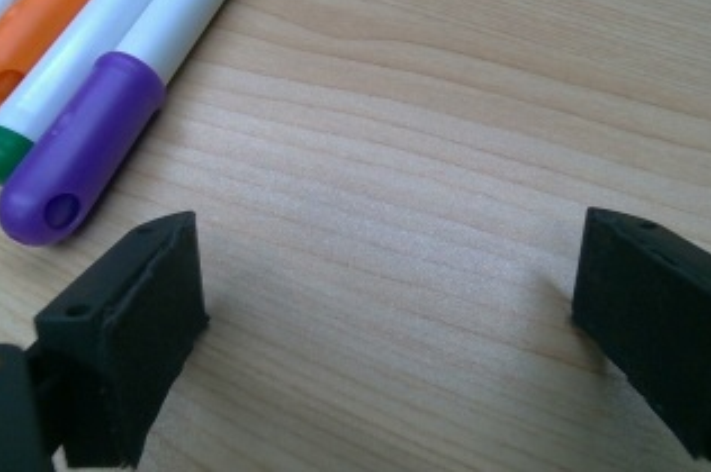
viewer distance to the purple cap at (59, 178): 4 inches
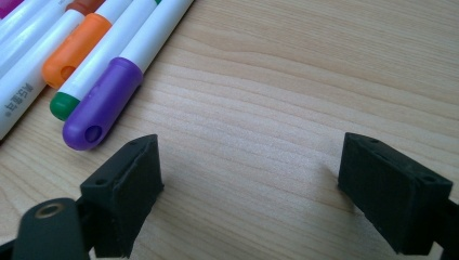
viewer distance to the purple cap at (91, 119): 4 inches
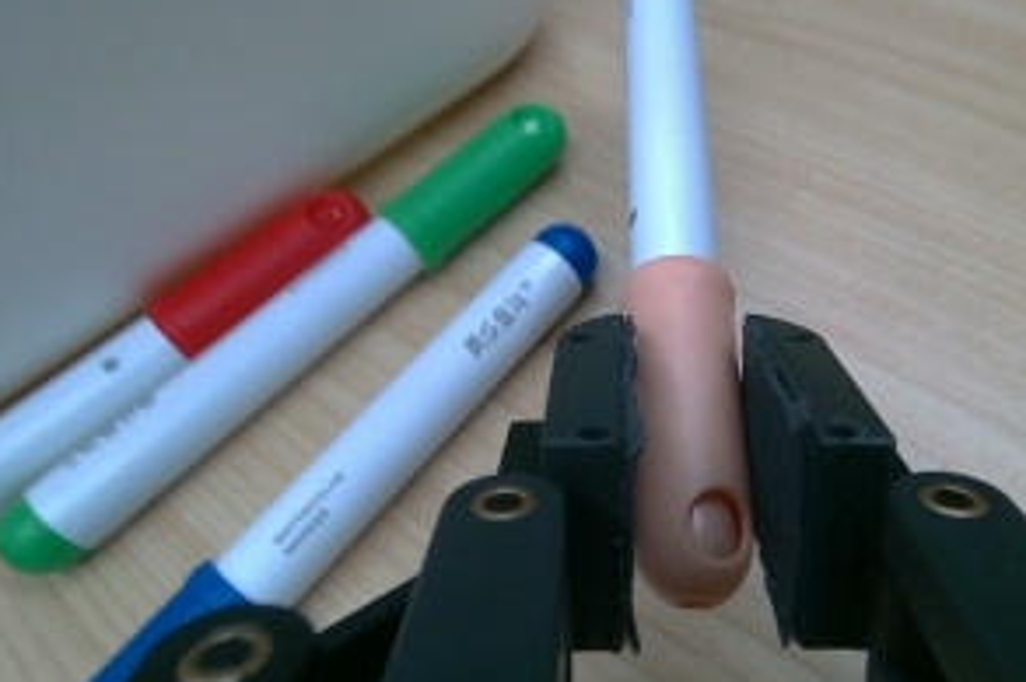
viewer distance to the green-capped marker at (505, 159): 7 inches
